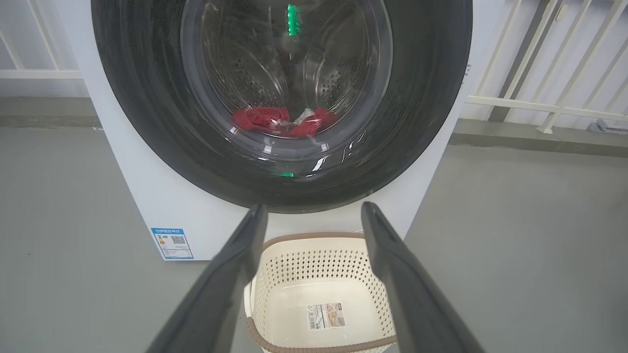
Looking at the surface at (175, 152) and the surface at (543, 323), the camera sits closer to the surface at (175, 152).
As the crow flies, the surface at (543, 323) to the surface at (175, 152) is 33.9 in.
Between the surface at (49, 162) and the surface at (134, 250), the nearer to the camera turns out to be the surface at (134, 250).
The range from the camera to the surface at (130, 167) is 16.4 in.
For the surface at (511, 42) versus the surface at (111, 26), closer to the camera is the surface at (111, 26).
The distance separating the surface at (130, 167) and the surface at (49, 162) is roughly 29.3 in.
